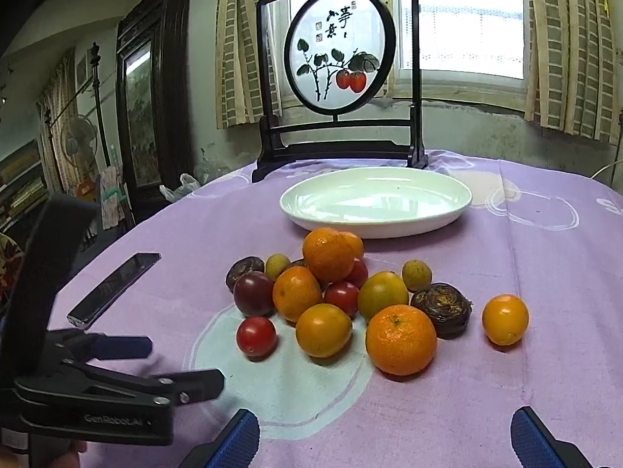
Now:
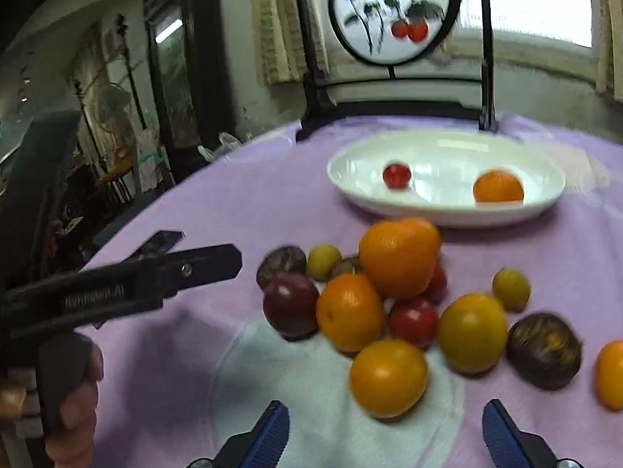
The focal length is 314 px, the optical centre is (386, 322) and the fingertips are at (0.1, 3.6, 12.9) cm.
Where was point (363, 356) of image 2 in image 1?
[304, 314]
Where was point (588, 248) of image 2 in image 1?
[490, 245]
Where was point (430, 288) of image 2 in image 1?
[354, 275]
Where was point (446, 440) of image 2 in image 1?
[366, 372]
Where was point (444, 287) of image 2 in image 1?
[366, 277]
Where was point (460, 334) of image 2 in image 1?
[372, 299]
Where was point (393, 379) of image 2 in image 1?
[324, 326]
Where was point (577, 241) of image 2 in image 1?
[481, 241]
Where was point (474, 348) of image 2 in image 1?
[383, 307]
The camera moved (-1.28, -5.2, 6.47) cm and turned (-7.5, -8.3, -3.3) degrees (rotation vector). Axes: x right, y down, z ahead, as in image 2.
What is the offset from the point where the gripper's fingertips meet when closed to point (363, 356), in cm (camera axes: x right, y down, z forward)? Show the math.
In image 1: (304, 314)
Lens distortion: small
With the camera's turn undone = (304, 314) rotated by (7.5, 8.3, 3.3) degrees = (352, 270)
Parallax in y = 270 - 356 = -86 px
Pixels from centre = 270 - 322 = -52 px
Depth = (focal length · move down - pixels from centre · move ahead) / parallax = (314 · (-5.2) - (-52) · 6.47) / (-86) = (-1632.8 - (-336.44)) / (-86) = -1296.36 / (-86) = 15.1 cm
Right of the camera = (x - centre x) · depth / focal length = (363 - 386) · 15.1 / 314 = -1.1 cm
Down from the camera = (y - centre y) · depth / focal length = (356 - 322) · 15.1 / 314 = 1.6 cm
From the fingertips = (right, down, depth) - fingertips = (-1.1, 1.6, 15.1) - (0.1, 3.6, 12.9) = (-1.2, -2.0, 2.2) cm
If I closed now, would that point be between the fingertips? no
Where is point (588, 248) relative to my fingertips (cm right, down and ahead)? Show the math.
In image 1: (490, 245)
Lens distortion: too large to triangulate
Estimated depth ≈ 23.2 cm
Right of the camera ≈ 18.0 cm
Down from the camera ≈ -6.6 cm
From the fingertips = (right, down, depth) - fingertips = (18.0, -6.6, 23.2) - (0.1, 3.6, 12.9) = (17.9, -10.2, 10.3) cm
If I closed now, would that point be between the fingertips? no
